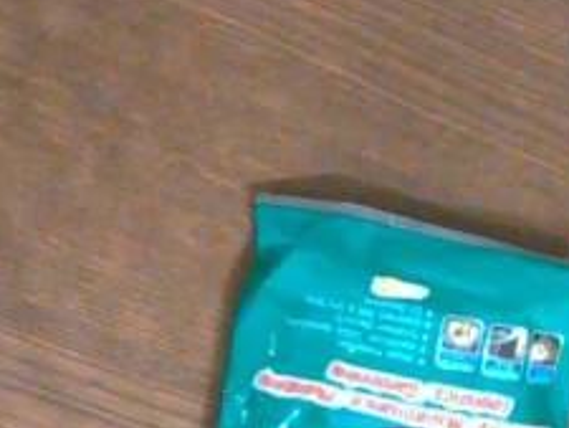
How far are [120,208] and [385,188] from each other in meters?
0.11

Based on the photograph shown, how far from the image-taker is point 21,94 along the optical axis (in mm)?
334

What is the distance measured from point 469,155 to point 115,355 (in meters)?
0.17

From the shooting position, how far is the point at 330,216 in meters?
0.33

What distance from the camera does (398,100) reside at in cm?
34.2

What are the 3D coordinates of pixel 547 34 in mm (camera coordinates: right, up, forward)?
(112, 77, 346)

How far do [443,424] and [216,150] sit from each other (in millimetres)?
139

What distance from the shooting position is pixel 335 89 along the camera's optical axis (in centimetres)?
34.1

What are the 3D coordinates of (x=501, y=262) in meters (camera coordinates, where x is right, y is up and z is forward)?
(0.085, -0.018, 0.322)

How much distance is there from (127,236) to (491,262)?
0.14 metres

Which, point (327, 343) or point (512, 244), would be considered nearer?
point (327, 343)

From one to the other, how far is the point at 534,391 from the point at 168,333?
14.5cm

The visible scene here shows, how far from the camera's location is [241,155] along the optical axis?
0.34 m

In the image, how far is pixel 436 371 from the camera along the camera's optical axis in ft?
1.04

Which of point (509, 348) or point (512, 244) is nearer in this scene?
point (509, 348)

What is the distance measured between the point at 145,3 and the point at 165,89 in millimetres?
37

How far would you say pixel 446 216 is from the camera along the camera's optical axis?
1.124ft

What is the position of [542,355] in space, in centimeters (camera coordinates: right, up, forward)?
(9.9, -5.4, 31.9)

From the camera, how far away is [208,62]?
1.110ft

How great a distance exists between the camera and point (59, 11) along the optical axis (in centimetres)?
33.6
